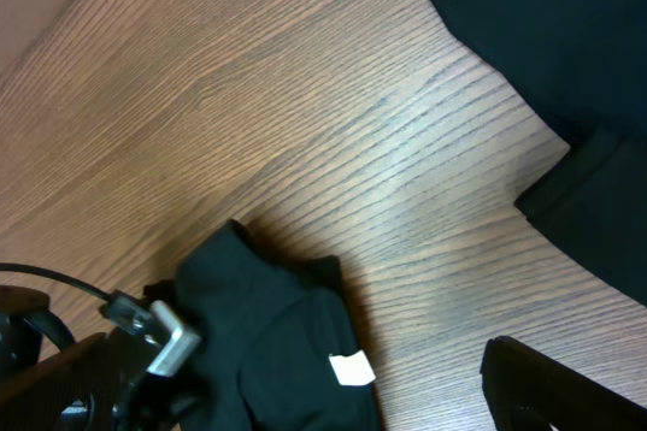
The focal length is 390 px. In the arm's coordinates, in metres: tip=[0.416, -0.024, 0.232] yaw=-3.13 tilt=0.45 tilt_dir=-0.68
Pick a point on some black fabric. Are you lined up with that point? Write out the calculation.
Black fabric: pixel (588, 53)
Where the gripper would land: (404, 215)
Error right in the image ~ 0.112 m
Error up in the image ~ 0.114 m
Image right, in the arm's axes = (cos(yaw), sin(yaw)) = (cos(-3.13), sin(-3.13)) = (-1.000, -0.012)
Image up, in the arm's axes = (-sin(yaw), cos(yaw)) = (0.012, -1.000)
Move = error right * image right + error up * image up = 0.112 * (-1.000, -0.012) + 0.114 * (0.012, -1.000) = (-0.111, -0.115) m
New position = tip + move = (0.416, -0.024) + (-0.111, -0.115) = (0.305, -0.139) m
Distance to move = sqrt((-0.111)**2 + (-0.115)**2) = 0.160 m
Lined up (within 0.02 m)? 0.160 >= 0.02, so no
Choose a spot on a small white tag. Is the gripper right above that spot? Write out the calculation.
Small white tag: pixel (353, 370)
Where the gripper would land: (404, 215)
Error right in the image ~ -0.030 m
Error up in the image ~ -0.123 m
Image right, in the arm's axes = (cos(yaw), sin(yaw)) = (cos(-3.13), sin(-3.13)) = (-1.000, -0.012)
Image up, in the arm's axes = (-sin(yaw), cos(yaw)) = (0.012, -1.000)
Move = error right * image right + error up * image up = -0.030 * (-1.000, -0.012) + (-0.123) * (0.012, -1.000) = (0.029, 0.123) m
New position = tip + move = (0.416, -0.024) + (0.029, 0.123) = (0.445, 0.099) m
Distance to move = sqrt(0.029**2 + 0.123**2) = 0.126 m
Lined up (within 0.02 m)? 0.126 >= 0.02, so no
